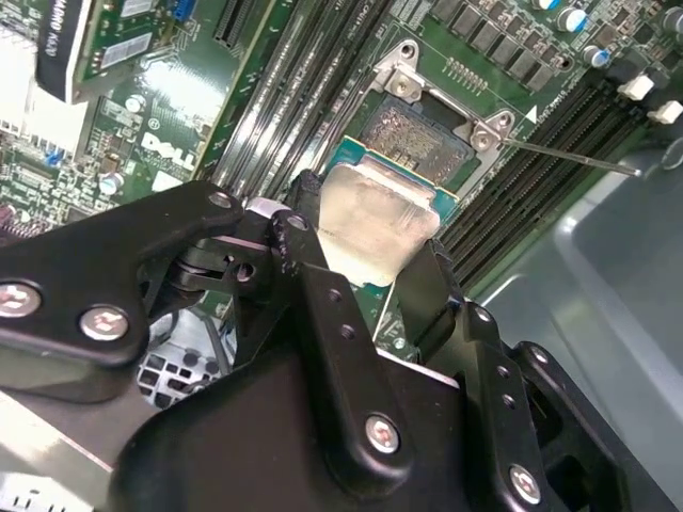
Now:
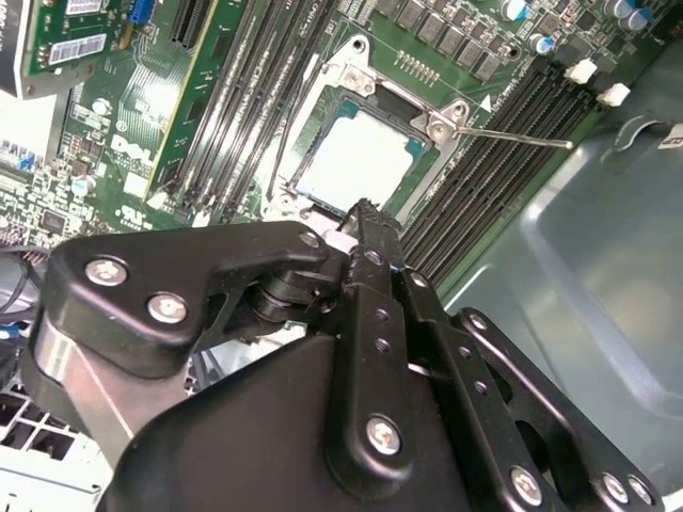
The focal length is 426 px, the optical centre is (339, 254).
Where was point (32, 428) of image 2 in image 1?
hidden
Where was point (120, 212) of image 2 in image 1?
hidden
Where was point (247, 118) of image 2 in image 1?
[287, 121]
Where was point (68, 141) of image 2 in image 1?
[98, 137]
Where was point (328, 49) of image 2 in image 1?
[375, 53]
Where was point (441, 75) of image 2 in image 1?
[489, 84]
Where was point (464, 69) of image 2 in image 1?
[513, 79]
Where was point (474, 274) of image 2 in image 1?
[503, 283]
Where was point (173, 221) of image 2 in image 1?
hidden
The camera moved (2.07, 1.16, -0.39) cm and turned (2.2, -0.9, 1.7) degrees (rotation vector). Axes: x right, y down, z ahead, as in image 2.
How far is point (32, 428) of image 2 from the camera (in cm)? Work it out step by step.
Same point in image 1: hidden, so can't triangulate
Estimated depth: about 23.6 cm
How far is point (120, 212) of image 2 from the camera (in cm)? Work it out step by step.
Same point in image 1: hidden, so can't triangulate
Estimated depth: about 23.1 cm
